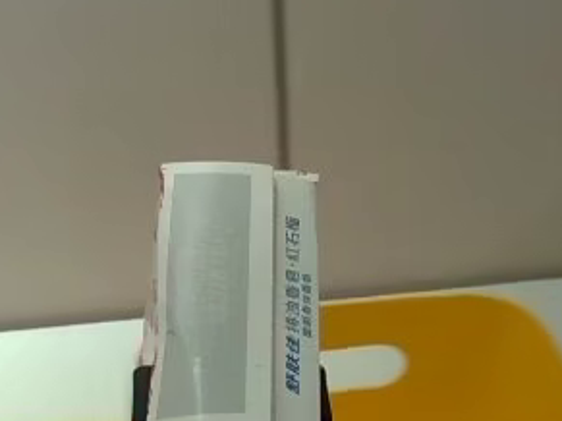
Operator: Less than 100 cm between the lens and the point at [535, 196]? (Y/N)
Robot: Y
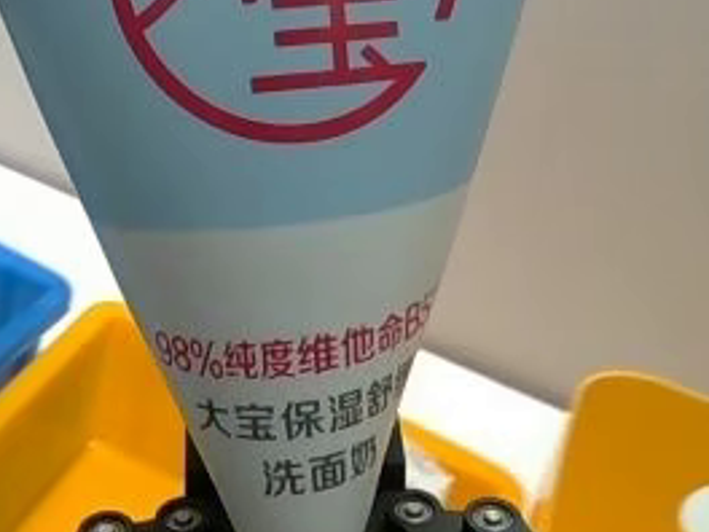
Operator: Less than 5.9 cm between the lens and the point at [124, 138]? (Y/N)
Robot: N
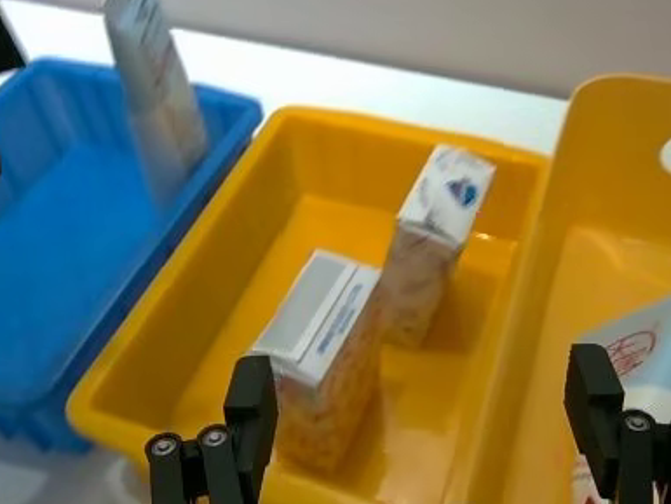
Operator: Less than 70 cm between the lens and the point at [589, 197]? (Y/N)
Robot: Y
